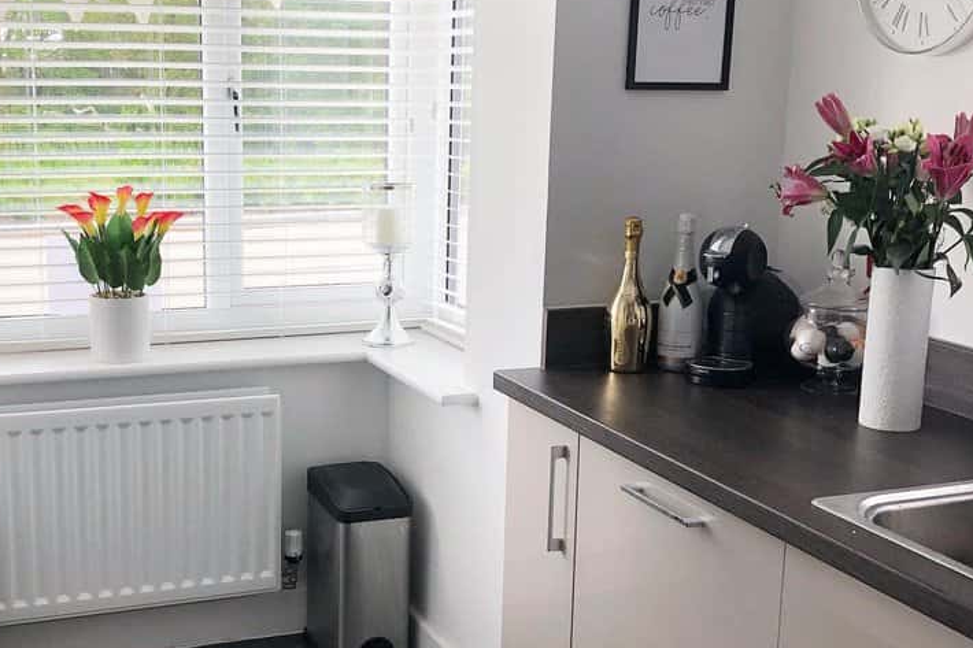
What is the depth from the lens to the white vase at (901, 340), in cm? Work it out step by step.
Opposite edges: (904, 270), (887, 433)
True span across the view: about 27.9 cm
Span in pixels = sqrt((904 - 887)^2 + (433 - 270)^2) = 164 px
Focal length: about 1340 px
Depth = focal length * true span / span in pixels = 1340 * 27.9 / 164 = 228.0 cm
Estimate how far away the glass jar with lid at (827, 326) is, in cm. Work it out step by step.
Opposite edges: (839, 250), (827, 383)
True span across the view: about 25.3 cm
Span in pixels = sqrt((839 - 827)^2 + (383 - 250)^2) = 134 px
Depth = focal length * true span / span in pixels = 1340 * 25.3 / 134 = 253.0 cm
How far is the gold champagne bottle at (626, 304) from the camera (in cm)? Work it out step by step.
Opposite edges: (629, 217), (628, 374)
True span across the view: about 32.1 cm
Span in pixels = sqrt((629 - 628)^2 + (374 - 217)^2) = 157 px
Depth = focal length * true span / span in pixels = 1340 * 32.1 / 157 = 274.0 cm
